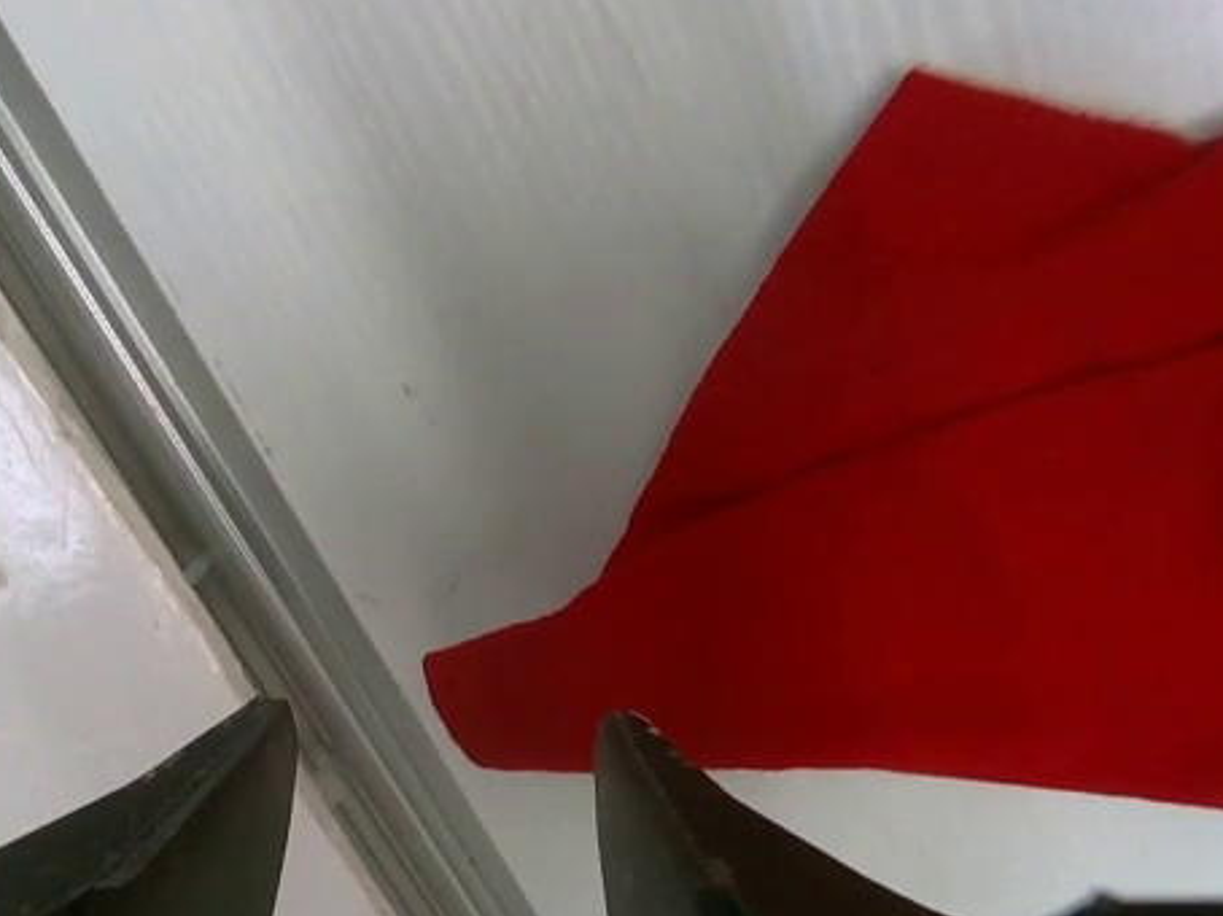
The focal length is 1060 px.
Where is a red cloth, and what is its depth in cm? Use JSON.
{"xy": [995, 502], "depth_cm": 15.2}
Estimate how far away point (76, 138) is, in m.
0.179
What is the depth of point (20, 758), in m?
0.276
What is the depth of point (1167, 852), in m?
0.177
